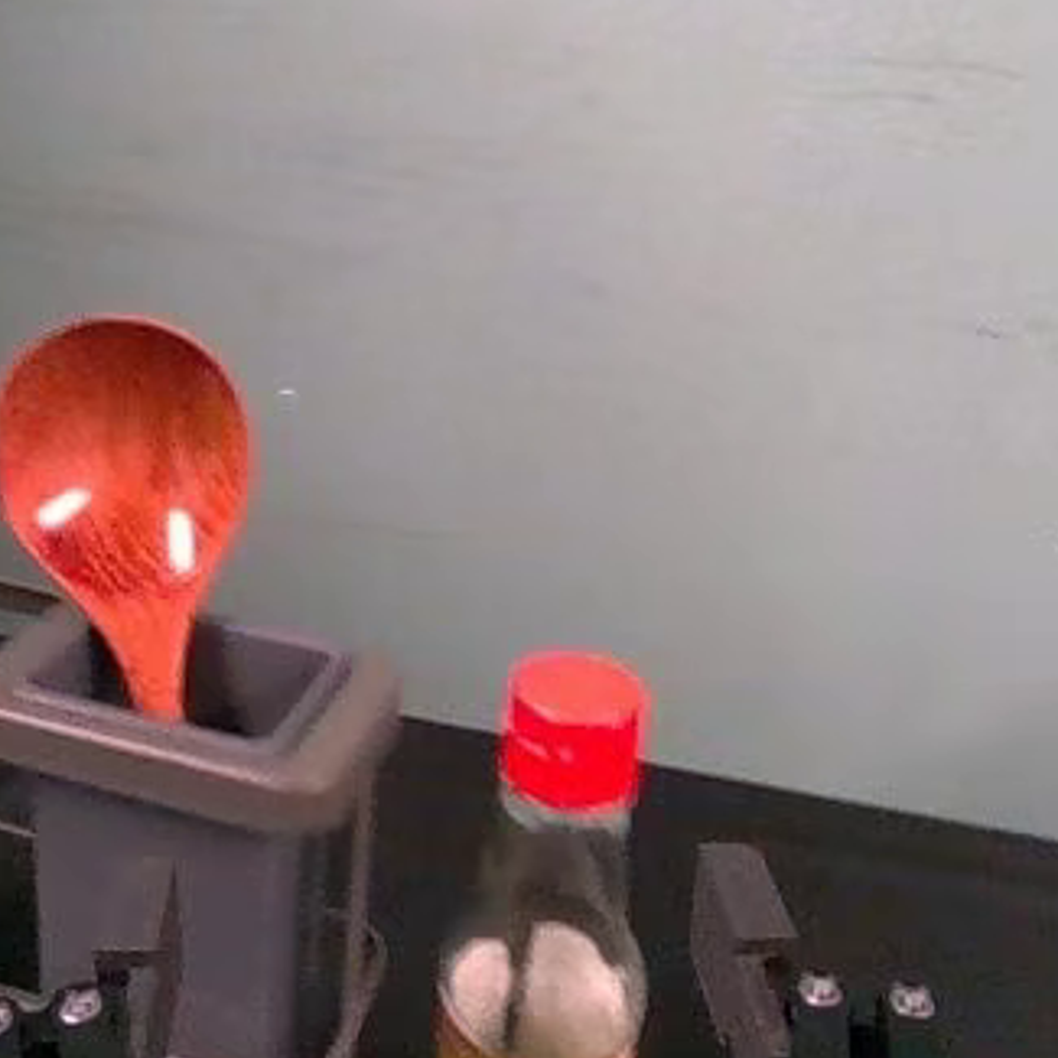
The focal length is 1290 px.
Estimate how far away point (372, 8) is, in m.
0.780
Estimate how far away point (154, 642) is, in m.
0.300
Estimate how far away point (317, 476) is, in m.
0.890
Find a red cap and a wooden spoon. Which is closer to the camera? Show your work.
Red cap: pixel (571, 711), depth ≈ 26.8 cm
Wooden spoon: pixel (115, 415), depth ≈ 30.2 cm
Depths: 26.8 < 30.2
Closer to the camera: red cap
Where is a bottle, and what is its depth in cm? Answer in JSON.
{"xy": [542, 984], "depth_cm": 28.8}
